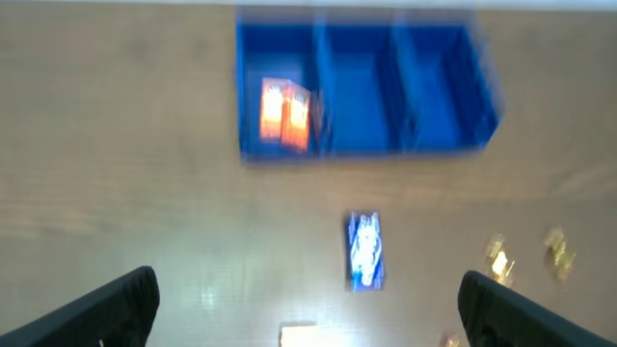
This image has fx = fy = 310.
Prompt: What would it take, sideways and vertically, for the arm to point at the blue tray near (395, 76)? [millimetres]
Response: 93 mm right and 11 mm up in the gripper's own frame.

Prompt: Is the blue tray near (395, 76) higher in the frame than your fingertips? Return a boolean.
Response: True.

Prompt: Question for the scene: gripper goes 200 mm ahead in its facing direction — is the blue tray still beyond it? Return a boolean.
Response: true

